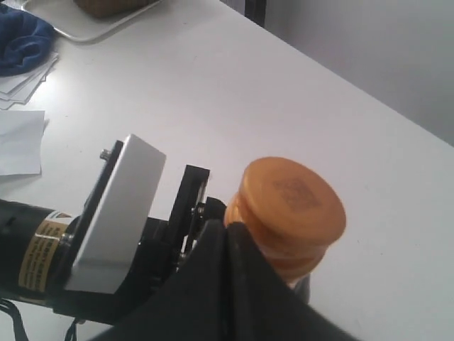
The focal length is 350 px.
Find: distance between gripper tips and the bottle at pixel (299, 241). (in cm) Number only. 2.6
